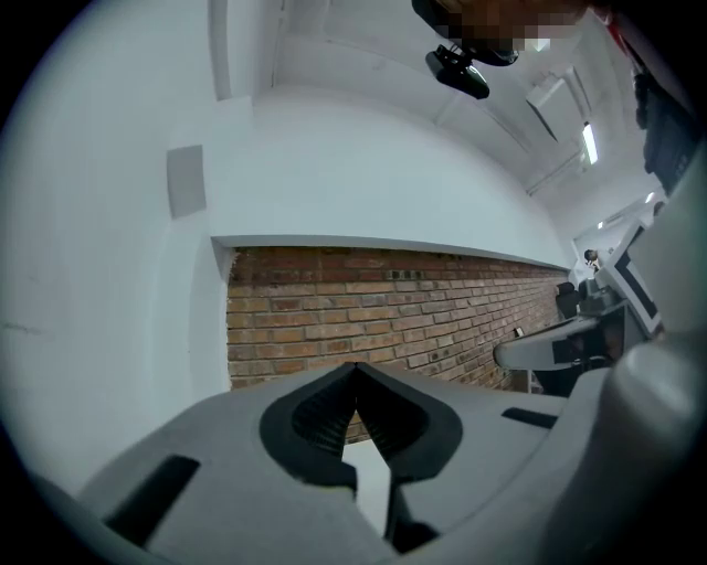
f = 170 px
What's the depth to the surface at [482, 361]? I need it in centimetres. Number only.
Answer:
77.2
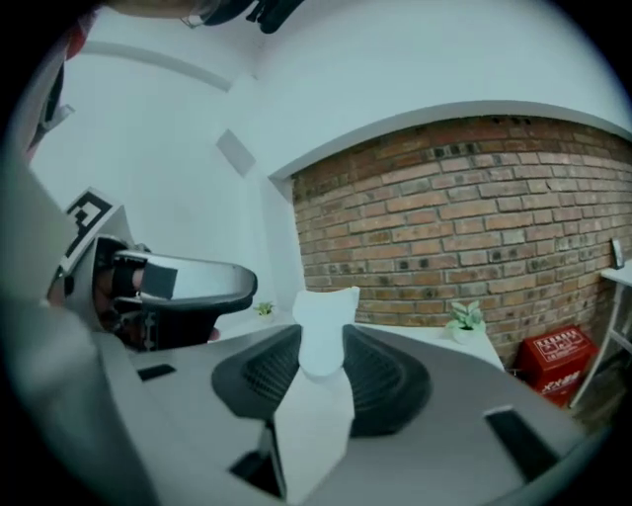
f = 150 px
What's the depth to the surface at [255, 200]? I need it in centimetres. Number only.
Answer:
66.9
